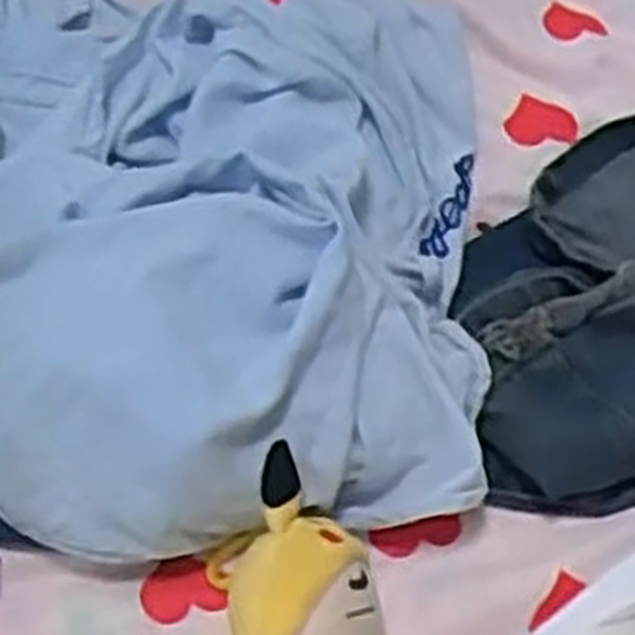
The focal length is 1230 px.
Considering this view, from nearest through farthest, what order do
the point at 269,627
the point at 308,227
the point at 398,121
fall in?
the point at 269,627 < the point at 308,227 < the point at 398,121

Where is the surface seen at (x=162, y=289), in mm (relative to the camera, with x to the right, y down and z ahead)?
(-61, -11, 486)

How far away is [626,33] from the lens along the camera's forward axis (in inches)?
26.14

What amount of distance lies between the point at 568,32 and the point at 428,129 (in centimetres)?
11.2

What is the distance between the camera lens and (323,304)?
0.49 metres

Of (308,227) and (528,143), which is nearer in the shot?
(308,227)

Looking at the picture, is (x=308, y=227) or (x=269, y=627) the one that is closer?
(x=269, y=627)

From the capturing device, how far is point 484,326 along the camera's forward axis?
54.4 centimetres

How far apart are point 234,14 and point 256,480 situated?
22.8cm

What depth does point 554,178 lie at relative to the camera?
1.971 ft

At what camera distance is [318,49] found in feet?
1.94

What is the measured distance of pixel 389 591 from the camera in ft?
1.74

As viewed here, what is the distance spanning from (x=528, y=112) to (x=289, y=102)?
0.458ft

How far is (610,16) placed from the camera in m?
0.67

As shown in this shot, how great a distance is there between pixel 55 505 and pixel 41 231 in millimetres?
112

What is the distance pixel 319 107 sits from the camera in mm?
577

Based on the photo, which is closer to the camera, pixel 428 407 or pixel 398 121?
pixel 428 407

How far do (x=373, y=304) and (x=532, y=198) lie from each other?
136 mm

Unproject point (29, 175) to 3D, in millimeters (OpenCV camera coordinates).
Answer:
(-127, -63, 535)

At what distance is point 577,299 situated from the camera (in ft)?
1.76

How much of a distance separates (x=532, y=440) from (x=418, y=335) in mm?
64

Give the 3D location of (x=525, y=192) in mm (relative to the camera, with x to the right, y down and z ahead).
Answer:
(103, -62, 617)

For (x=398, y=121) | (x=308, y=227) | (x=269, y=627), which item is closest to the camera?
(x=269, y=627)
